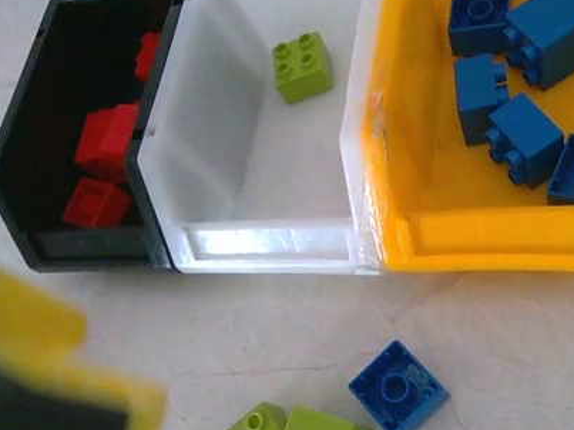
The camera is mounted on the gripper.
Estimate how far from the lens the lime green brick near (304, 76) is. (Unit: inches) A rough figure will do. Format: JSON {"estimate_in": 13}
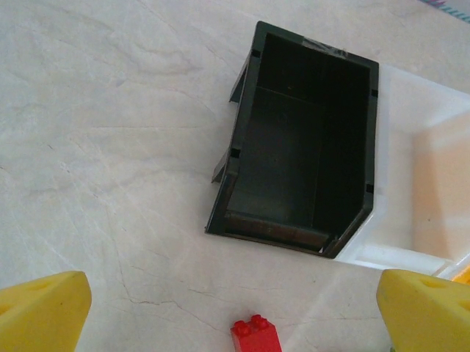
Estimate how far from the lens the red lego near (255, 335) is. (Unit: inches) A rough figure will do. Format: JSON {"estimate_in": 9}
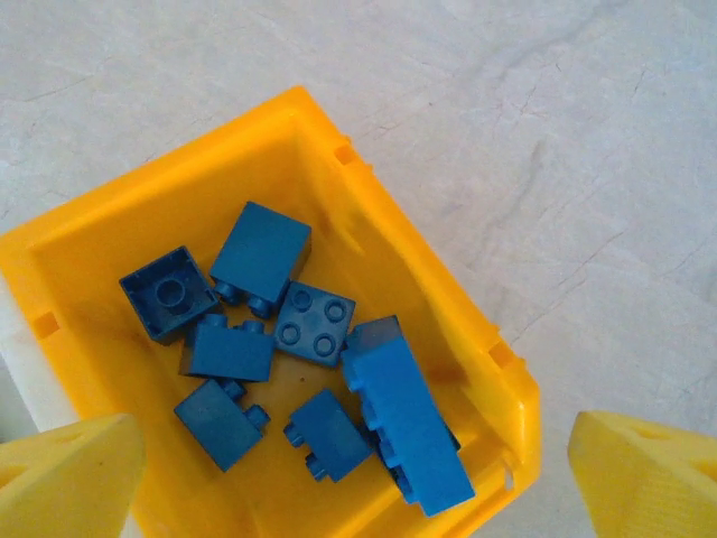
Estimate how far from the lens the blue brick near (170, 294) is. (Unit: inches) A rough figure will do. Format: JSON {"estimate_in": 8}
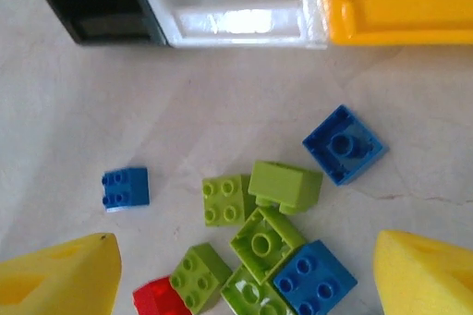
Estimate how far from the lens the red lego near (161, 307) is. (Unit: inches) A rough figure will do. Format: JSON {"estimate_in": 9}
